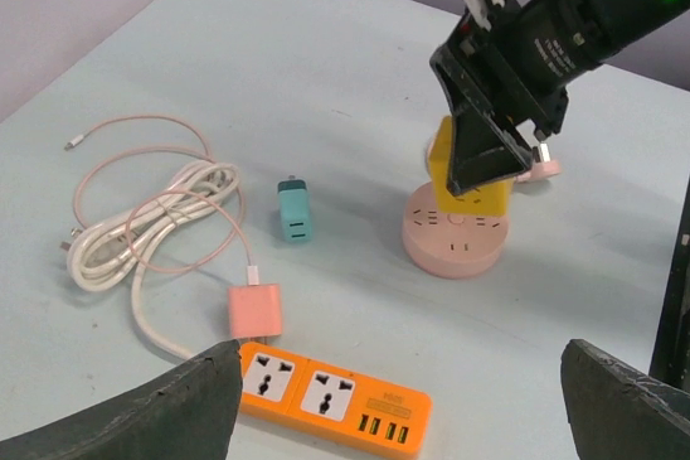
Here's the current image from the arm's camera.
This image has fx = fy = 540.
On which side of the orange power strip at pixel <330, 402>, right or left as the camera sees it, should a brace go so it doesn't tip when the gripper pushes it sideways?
left

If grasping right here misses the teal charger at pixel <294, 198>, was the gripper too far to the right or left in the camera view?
right

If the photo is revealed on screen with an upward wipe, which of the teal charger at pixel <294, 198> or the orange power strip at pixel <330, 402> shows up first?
the orange power strip

